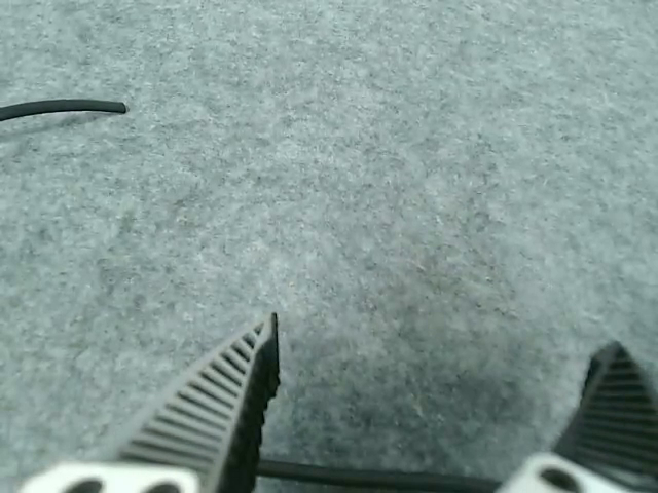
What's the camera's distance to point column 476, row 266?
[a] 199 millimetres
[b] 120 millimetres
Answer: a
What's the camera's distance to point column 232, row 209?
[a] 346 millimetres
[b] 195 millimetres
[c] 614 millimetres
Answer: b
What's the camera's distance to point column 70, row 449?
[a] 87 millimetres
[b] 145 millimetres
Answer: b
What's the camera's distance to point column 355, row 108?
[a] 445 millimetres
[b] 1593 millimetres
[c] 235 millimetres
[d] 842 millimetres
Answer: c
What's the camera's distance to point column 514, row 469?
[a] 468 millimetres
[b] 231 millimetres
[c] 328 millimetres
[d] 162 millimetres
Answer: d
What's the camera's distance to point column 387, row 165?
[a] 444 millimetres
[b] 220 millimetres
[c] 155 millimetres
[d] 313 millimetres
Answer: b
